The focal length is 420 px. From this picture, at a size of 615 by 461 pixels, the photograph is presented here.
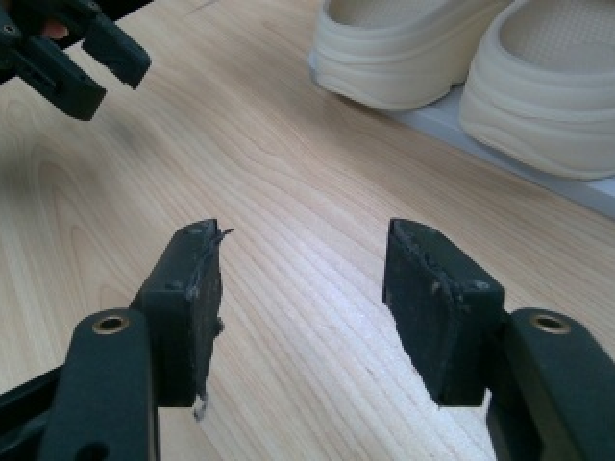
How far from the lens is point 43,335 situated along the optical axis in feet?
0.699

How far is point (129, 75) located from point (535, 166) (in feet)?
0.743

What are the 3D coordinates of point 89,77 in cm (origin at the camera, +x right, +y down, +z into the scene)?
(-10.7, -7.5, 19.6)

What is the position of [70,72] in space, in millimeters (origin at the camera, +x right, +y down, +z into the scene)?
(-114, -76, 191)

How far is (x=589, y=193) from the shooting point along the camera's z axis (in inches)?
7.95

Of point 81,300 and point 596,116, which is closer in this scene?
point 596,116

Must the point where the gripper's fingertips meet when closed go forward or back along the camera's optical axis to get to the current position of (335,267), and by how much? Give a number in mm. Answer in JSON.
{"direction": "forward", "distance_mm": 97}

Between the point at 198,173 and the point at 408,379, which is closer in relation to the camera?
the point at 408,379

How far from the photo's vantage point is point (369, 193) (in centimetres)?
23.5

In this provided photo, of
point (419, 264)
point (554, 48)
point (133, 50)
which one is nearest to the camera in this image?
point (419, 264)

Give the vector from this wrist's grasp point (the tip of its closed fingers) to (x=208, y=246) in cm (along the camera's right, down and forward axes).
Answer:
(-2.0, -0.3, -2.6)

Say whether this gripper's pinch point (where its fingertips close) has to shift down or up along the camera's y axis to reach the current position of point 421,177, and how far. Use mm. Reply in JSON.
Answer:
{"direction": "up", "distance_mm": 35}

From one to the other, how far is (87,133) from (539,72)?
0.999 feet

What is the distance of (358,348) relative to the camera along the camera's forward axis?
184 mm

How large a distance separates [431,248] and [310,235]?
5.45 inches

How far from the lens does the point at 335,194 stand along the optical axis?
0.237 metres

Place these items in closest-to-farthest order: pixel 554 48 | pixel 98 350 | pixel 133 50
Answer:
pixel 98 350 < pixel 554 48 < pixel 133 50

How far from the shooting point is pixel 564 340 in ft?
0.220

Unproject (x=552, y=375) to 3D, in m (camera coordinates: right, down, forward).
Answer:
(0.033, 0.020, 0.060)

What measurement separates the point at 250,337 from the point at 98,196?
0.511 ft

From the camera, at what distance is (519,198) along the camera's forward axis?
0.217 meters

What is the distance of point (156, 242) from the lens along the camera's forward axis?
0.238 meters

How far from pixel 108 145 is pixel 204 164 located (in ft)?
0.300

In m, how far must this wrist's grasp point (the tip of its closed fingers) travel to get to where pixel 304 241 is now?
0.110

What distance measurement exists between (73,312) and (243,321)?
9.9 centimetres

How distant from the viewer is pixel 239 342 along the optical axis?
0.636ft

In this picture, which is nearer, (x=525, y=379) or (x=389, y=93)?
(x=525, y=379)
